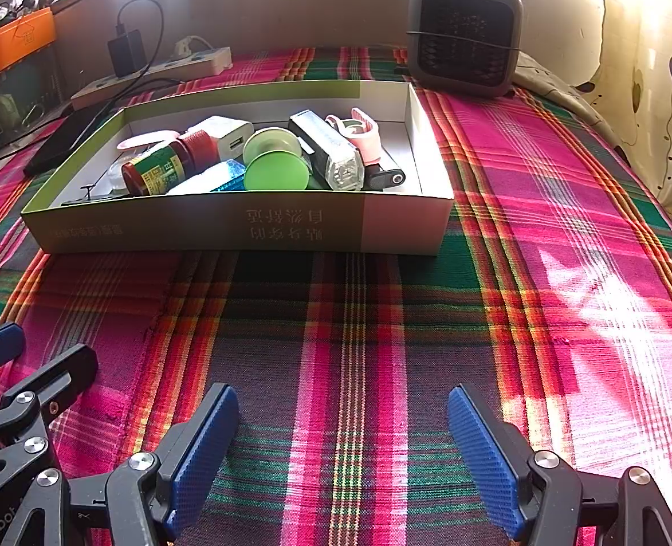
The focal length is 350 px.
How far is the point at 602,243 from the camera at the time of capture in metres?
0.17

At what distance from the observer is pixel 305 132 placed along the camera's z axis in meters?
0.20

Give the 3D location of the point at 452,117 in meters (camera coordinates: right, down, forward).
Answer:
(0.101, -0.137, 0.275)

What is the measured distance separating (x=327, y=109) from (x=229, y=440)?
23.2 cm

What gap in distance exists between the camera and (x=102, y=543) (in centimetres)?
7.6

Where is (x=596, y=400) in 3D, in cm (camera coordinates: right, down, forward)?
(10.8, 5.1, 11.0)

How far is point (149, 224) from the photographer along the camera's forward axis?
0.505 feet

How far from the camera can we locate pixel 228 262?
162 mm

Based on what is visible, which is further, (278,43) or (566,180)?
(278,43)

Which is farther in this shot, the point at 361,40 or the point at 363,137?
the point at 361,40

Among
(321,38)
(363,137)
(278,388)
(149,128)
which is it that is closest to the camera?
(278,388)

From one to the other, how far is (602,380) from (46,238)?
0.992 ft

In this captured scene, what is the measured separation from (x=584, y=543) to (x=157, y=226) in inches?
8.90

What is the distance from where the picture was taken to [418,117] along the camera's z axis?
0.20m

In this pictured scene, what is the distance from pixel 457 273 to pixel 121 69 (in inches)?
20.69

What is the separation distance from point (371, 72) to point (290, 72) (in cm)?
9.4

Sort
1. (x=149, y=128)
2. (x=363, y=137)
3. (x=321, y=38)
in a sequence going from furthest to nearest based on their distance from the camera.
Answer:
(x=321, y=38) → (x=149, y=128) → (x=363, y=137)

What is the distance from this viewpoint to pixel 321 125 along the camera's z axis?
19.6cm

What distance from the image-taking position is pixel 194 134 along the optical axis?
194 millimetres

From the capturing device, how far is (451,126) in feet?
0.86

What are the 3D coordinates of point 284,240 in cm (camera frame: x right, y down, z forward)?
(-2.3, -1.5, 16.0)

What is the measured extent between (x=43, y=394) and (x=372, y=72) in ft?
1.37

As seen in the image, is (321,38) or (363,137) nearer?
(363,137)
